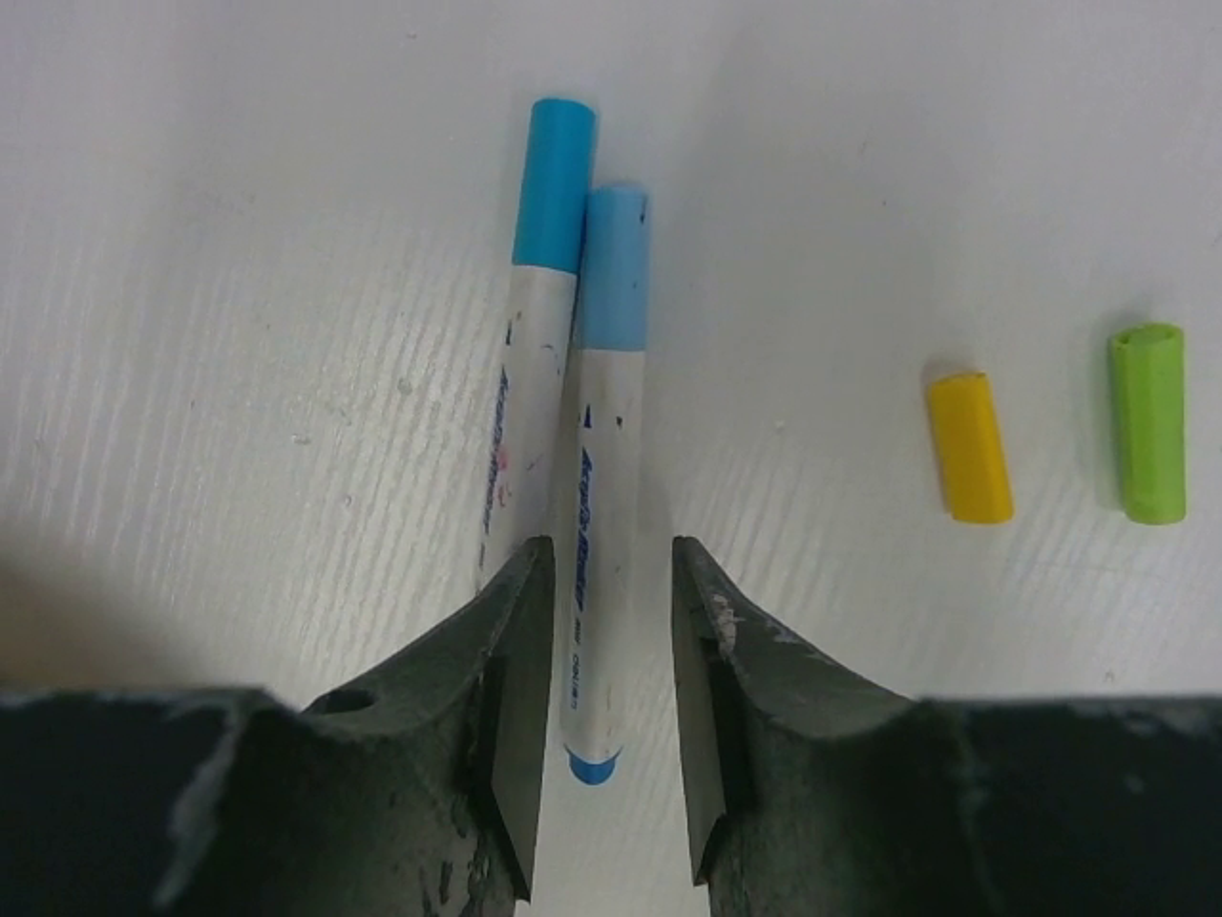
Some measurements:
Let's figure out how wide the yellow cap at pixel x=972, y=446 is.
about 13mm
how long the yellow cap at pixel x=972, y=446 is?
about 32mm
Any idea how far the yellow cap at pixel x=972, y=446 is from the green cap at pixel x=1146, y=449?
about 38mm
